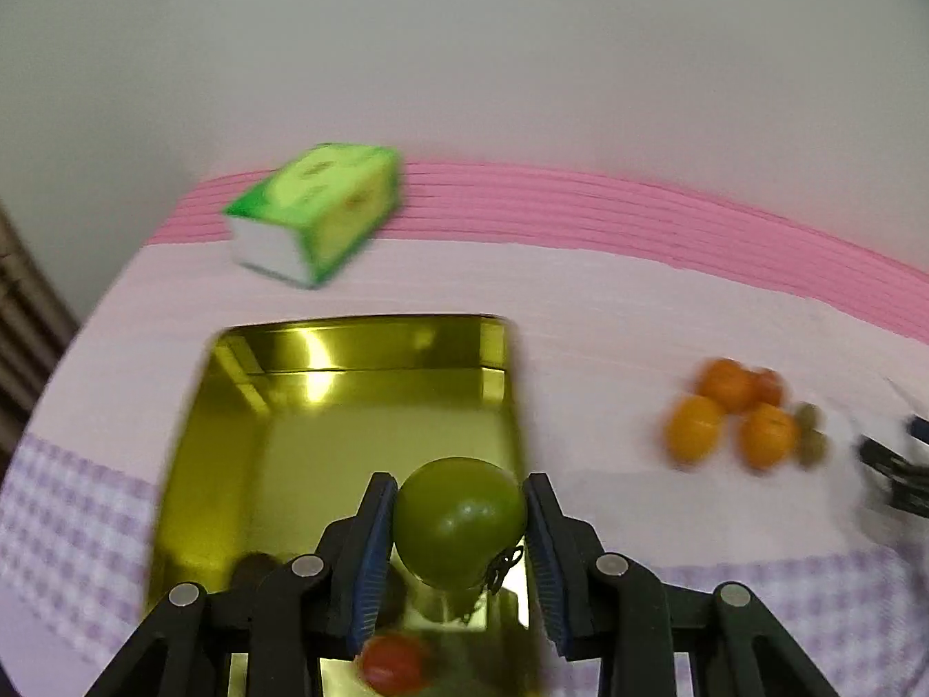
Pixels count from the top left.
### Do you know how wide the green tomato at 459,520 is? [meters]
approx. 0.033 meters

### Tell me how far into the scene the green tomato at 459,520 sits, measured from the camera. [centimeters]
approx. 10.6 centimeters

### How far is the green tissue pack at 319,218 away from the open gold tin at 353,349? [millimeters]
approx. 109 millimeters

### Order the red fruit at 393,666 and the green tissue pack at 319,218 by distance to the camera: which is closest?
the red fruit

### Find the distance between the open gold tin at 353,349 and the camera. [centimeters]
approx. 24.1 centimeters

